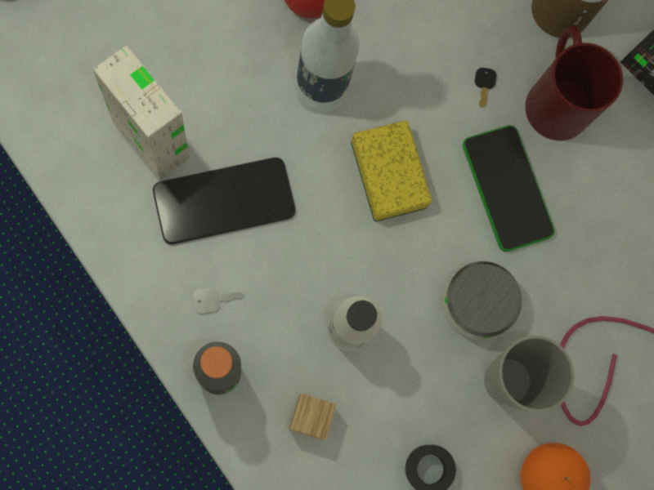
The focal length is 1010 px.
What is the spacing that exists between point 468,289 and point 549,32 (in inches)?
13.32

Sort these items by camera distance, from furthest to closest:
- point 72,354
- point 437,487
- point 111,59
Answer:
point 72,354, point 437,487, point 111,59

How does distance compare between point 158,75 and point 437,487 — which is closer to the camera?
point 437,487

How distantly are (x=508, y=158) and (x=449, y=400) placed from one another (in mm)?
289

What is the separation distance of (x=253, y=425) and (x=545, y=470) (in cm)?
31.5

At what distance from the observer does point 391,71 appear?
3.945 ft

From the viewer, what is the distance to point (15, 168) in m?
1.975

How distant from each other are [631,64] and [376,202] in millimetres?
360

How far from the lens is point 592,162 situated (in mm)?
1202

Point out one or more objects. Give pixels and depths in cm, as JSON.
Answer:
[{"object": "sponge", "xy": [391, 171], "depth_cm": 114.5}, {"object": "box", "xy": [143, 111], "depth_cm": 99.9}, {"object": "bottle", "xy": [217, 367], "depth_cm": 97.6}, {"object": "cup", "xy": [530, 375], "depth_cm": 113.6}]

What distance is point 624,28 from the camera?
1240 mm

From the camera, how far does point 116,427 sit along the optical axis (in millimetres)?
1896

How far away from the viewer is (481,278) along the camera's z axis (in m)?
1.126

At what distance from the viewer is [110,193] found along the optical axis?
1.145 meters

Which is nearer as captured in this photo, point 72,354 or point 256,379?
point 256,379

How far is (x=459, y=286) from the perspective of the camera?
112.2 cm

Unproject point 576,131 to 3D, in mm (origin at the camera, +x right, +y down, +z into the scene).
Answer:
(289, -131, 1175)

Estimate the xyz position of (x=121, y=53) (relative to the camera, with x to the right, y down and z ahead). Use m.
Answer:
(-0.204, -0.191, 1.009)
